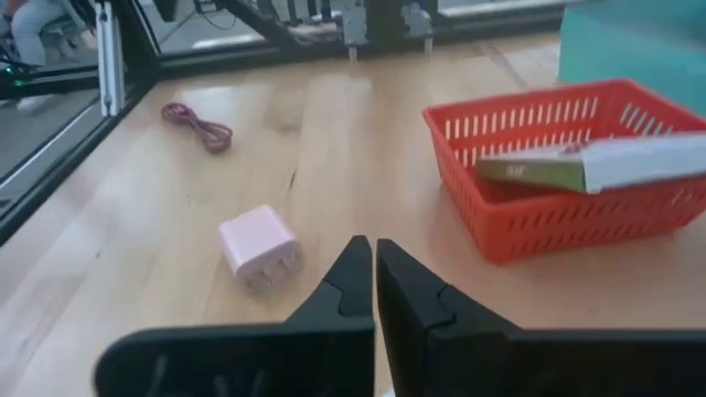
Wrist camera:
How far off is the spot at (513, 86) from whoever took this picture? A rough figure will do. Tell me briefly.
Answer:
Somewhere near 15 inches.
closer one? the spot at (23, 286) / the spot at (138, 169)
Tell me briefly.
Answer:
Closer: the spot at (23, 286)
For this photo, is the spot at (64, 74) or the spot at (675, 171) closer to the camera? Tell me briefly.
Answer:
Closer: the spot at (675, 171)
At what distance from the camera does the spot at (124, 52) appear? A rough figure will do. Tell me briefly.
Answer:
About 19 inches from the camera.
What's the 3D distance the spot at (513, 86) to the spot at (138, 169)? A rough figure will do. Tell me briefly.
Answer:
16 inches
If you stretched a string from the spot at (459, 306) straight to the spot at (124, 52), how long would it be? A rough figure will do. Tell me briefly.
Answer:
About 22 inches, straight-line.
